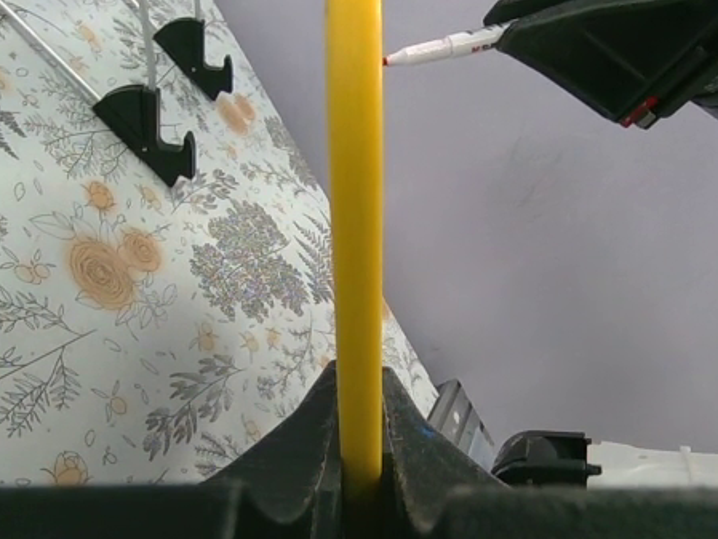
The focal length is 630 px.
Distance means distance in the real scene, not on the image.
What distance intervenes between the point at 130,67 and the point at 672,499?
50.6 centimetres

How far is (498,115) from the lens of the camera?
66.4cm

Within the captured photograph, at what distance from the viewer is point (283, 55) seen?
71.2cm

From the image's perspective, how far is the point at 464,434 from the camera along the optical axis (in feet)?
2.273

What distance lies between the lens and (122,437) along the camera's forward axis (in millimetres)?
299

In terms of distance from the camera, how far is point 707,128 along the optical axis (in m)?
0.609

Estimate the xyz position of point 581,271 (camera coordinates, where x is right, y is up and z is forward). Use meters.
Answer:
(0.240, -0.002, 0.673)

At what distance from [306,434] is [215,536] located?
6.3 centimetres

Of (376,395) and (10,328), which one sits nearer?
(376,395)

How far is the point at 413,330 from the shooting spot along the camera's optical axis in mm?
738

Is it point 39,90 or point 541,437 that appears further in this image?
point 541,437

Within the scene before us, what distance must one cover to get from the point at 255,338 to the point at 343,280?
14.74 inches

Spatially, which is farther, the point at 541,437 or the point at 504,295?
the point at 504,295

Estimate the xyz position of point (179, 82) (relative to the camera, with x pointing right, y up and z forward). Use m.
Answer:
(-0.149, 0.155, 0.532)

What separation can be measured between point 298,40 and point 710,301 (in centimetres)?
52.2

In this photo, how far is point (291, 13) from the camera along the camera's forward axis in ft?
2.309

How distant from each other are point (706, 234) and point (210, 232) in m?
0.491

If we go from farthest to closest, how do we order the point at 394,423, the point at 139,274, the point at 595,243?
the point at 595,243 → the point at 139,274 → the point at 394,423

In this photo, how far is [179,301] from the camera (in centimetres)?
38.9

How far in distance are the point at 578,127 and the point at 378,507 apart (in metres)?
0.624

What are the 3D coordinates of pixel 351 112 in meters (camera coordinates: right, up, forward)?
(-0.001, 0.016, 0.066)

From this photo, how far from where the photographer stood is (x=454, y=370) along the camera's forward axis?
0.738 meters

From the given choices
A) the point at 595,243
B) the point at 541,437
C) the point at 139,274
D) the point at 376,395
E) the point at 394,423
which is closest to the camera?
the point at 376,395
